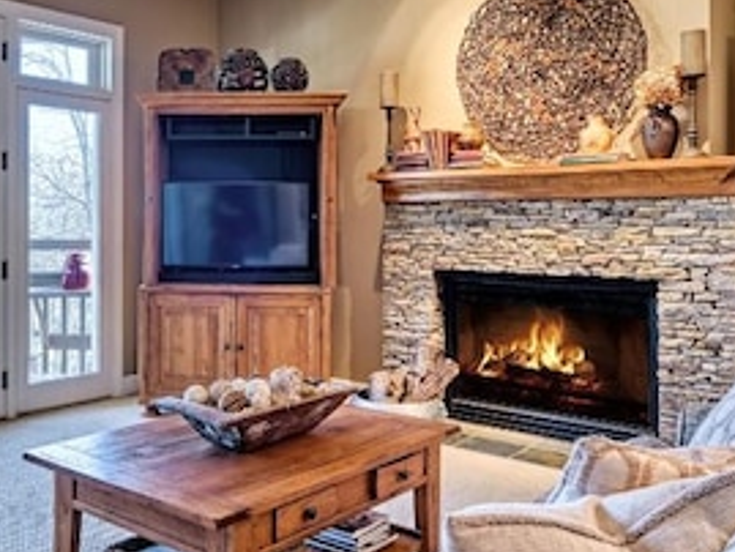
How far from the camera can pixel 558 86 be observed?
4569mm

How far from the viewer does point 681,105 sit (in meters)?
4.27

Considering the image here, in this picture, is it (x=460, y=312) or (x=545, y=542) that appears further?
(x=460, y=312)

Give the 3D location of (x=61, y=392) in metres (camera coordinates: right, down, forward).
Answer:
(-1.90, 0.72, 4.91)

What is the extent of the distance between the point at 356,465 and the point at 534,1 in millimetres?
3054

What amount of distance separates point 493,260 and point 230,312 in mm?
1523

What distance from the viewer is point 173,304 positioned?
16.2 feet

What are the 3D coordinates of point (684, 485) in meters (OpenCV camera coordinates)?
(0.42, 0.28, 1.27)

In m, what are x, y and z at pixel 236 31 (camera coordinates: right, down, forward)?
(-0.96, -1.77, 5.84)

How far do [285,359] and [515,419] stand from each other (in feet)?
4.31

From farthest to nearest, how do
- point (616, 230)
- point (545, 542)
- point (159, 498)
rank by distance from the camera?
1. point (616, 230)
2. point (159, 498)
3. point (545, 542)

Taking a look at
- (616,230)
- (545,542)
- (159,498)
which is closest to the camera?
(545,542)

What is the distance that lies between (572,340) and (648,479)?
349cm

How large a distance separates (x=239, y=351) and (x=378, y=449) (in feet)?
7.95

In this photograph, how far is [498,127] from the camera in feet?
15.6

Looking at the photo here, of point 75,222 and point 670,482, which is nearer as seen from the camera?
point 670,482

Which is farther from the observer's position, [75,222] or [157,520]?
[75,222]

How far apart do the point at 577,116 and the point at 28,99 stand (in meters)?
3.05

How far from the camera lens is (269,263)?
16.7 ft

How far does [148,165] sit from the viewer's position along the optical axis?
494 cm

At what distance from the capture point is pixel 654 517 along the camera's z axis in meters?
1.24

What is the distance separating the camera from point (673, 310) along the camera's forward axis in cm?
430

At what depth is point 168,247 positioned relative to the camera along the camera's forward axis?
505 cm
